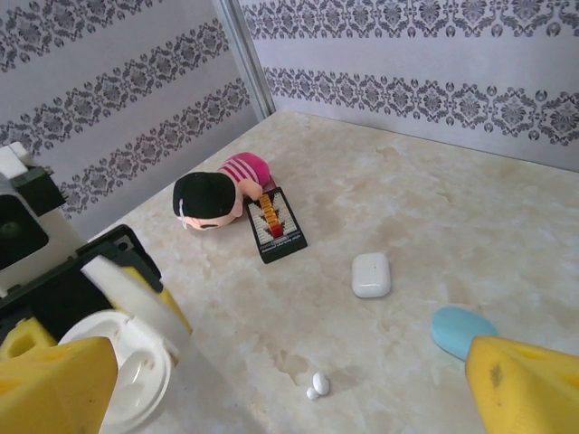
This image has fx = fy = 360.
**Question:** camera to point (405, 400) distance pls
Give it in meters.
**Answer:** 0.324 meters

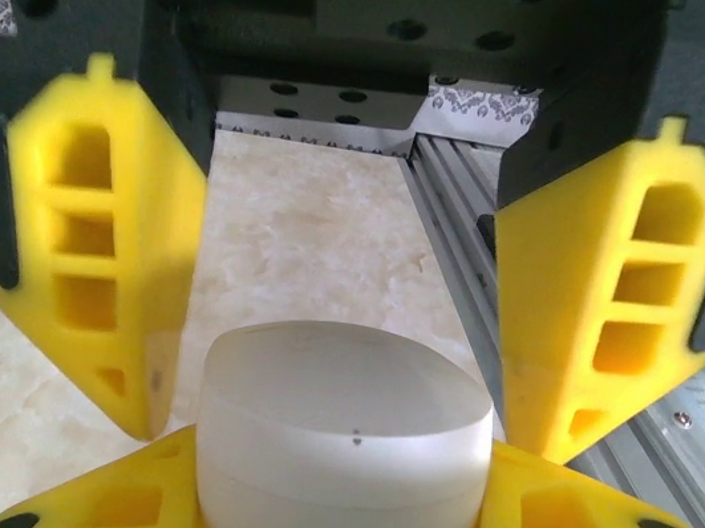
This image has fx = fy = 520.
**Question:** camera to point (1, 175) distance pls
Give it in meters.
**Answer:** 0.077 meters

